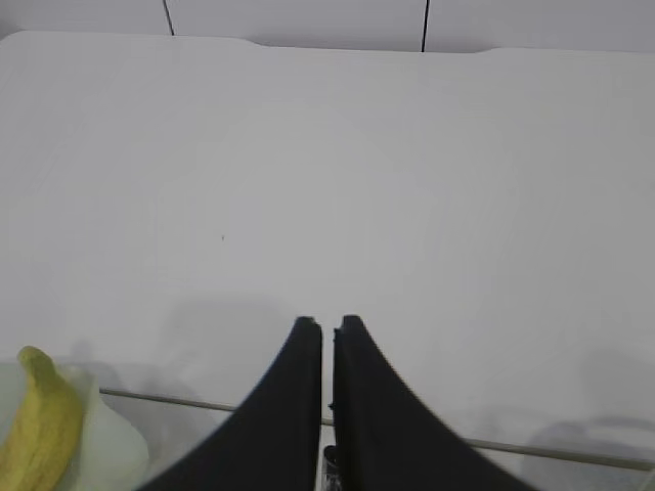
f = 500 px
Estimate how far from the lens the surface at (341,206) is. [cm] -> 51.8 centimeters
Depth ordering question: the surface at (316,186) in front of the surface at (631,311) relative to the camera? -> No
Estimate the distance from the camera to the surface at (276,316). [cm] -> 42.2 centimeters
So how far away from us is the surface at (164,117) in this picture, in cm? -> 66.0 centimeters
Which sits closer to the camera, the surface at (123,447) or the surface at (197,175), in this frame? -> The surface at (123,447)
Kindly provide the distance between the surface at (316,186) and the surface at (341,206). [cm] -> 4.1 centimeters
